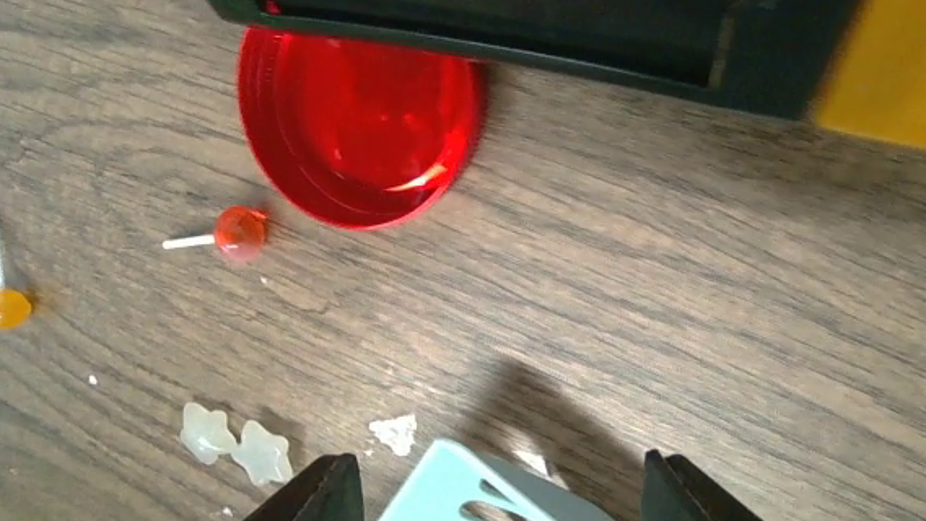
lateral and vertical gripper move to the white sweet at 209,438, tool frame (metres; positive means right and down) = -0.095, 0.069
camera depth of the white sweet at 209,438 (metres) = 0.208
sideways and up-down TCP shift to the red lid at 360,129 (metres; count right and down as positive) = -0.037, -0.033
